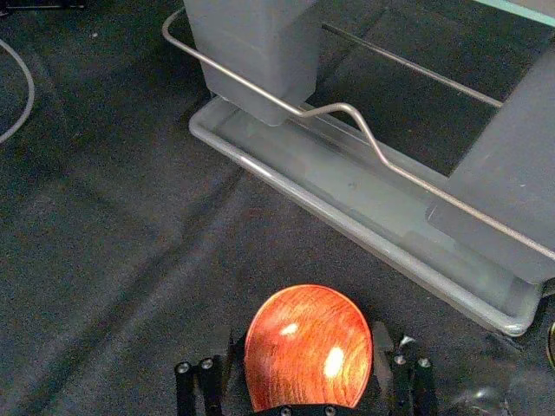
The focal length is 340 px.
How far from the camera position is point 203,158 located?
0.796 feet

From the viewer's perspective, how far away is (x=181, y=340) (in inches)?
7.60

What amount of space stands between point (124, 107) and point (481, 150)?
0.246 metres

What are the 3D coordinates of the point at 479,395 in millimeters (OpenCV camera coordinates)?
(105, 97, 175)

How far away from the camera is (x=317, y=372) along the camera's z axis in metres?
0.170

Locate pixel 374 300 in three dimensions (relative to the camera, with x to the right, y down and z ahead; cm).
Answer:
(5.7, 5.3, 19.8)

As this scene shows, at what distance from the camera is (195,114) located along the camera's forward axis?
0.235 metres

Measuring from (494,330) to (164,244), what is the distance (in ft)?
0.643

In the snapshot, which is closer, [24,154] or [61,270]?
[61,270]

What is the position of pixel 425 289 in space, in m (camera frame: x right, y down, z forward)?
(0.086, 0.047, 0.197)

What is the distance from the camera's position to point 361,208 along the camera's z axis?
0.704ft

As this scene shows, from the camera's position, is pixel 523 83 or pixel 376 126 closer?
pixel 523 83

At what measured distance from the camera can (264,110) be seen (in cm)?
19.1

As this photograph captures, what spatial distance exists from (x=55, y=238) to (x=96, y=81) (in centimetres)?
13.6

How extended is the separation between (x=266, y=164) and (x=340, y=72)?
0.373 feet

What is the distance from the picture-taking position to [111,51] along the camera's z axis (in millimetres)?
294

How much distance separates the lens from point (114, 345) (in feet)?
0.630

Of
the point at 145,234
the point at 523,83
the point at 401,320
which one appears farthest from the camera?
the point at 145,234

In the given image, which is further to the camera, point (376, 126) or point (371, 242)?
point (376, 126)

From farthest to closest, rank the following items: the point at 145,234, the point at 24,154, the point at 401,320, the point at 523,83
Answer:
the point at 24,154
the point at 145,234
the point at 401,320
the point at 523,83

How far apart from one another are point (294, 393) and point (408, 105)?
221mm

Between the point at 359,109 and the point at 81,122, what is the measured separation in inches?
8.42

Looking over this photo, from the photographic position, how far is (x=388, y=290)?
7.86 inches
